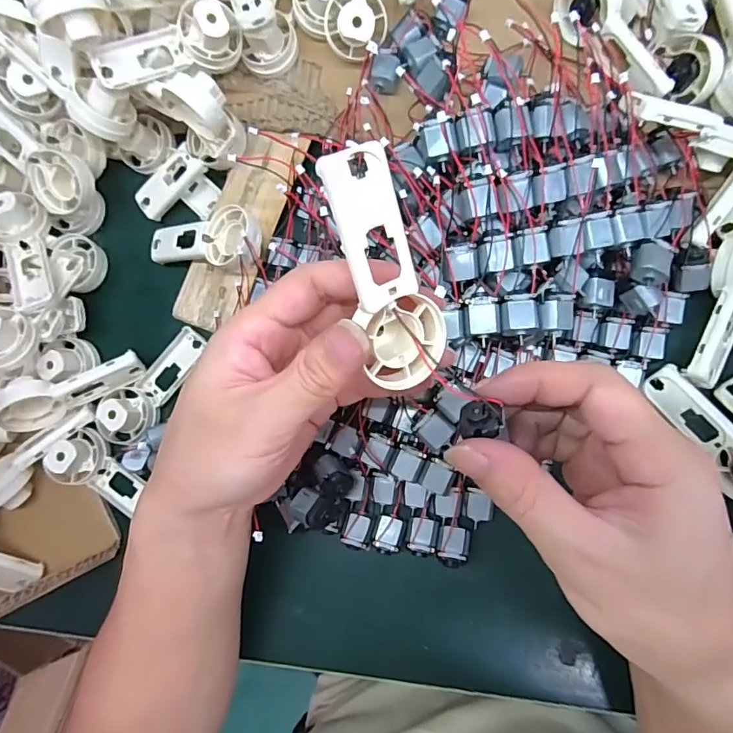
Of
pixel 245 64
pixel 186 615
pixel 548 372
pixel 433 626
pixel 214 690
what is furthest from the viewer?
pixel 245 64

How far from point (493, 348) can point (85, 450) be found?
0.924ft

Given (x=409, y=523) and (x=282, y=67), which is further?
(x=282, y=67)

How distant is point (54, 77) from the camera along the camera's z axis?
32.0 centimetres

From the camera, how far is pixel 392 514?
0.315m

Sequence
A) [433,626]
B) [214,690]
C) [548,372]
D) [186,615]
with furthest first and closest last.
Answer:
[433,626] → [214,690] → [186,615] → [548,372]

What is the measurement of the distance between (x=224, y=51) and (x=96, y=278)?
0.579 feet

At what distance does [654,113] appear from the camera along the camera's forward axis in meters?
0.257

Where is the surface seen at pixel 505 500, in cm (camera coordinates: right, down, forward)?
(5.0, 4.8, 17.6)

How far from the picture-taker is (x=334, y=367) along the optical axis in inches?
7.28

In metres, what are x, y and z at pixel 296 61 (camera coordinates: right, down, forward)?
(-0.048, -0.210, 0.343)

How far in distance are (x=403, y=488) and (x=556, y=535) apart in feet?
0.483

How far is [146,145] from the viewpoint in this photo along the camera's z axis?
14.24 inches

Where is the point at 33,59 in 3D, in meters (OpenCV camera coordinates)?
(-0.209, -0.192, 0.315)

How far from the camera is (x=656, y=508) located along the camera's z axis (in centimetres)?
16.2

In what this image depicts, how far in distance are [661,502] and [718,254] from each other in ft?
0.653

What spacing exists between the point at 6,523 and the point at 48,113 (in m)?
0.289

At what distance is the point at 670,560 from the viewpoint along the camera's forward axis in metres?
0.160

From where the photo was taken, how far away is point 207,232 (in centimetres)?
33.0

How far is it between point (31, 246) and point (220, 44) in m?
0.188

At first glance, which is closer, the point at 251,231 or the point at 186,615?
the point at 186,615

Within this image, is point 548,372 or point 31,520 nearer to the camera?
point 548,372

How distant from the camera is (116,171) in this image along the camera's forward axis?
14.54 inches
